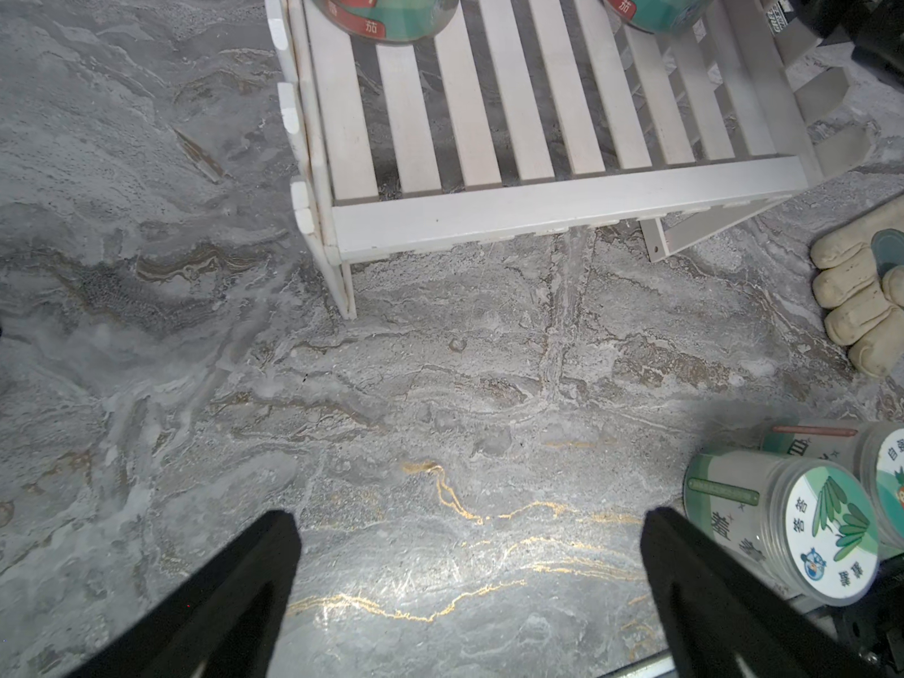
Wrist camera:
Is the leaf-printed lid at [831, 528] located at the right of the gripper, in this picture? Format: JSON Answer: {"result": true}
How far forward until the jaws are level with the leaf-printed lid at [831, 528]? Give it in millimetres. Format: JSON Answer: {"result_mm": 102}
